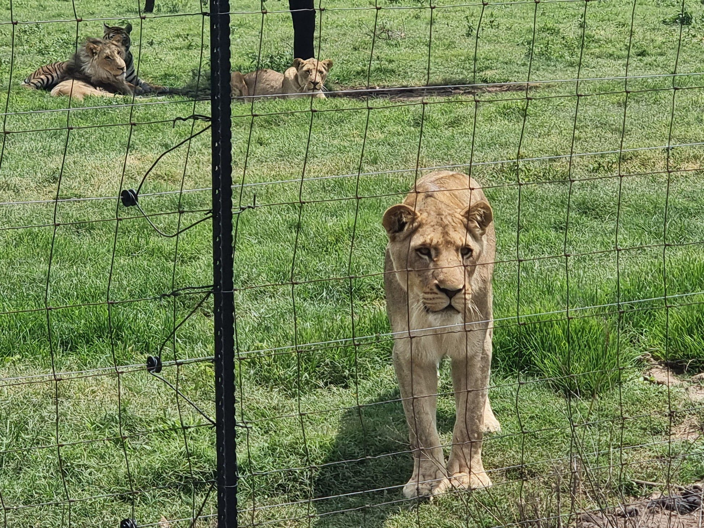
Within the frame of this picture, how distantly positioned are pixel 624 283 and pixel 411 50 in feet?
59.2

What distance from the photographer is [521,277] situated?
1153 cm

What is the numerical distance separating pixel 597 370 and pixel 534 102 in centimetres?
1322

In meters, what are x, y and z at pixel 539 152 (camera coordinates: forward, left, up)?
(17.05, -1.84, 1.09)

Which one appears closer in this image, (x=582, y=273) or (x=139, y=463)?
(x=139, y=463)

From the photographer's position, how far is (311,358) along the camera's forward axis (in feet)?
32.1

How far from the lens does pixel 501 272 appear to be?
38.7ft

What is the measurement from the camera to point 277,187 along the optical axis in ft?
51.3

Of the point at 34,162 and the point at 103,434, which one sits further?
the point at 34,162

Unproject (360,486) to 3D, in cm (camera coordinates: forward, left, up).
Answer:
(811, -4, -104)

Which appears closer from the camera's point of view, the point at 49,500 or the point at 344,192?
the point at 49,500

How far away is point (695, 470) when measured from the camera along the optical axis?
789 centimetres

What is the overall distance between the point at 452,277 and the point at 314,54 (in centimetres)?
2105

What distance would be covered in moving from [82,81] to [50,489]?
766 inches

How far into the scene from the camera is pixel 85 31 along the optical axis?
3431 cm

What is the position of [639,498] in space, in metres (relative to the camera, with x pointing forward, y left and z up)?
(7.57, -1.25, -1.02)

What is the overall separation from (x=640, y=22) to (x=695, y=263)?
20.3m

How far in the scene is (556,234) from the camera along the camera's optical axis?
13227mm

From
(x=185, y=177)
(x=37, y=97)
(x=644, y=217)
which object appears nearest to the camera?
(x=644, y=217)

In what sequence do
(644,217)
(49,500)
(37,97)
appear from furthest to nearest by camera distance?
(37,97) → (644,217) → (49,500)

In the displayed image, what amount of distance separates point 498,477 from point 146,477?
1.64 m

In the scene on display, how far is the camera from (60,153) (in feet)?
58.8

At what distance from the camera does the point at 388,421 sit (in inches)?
360
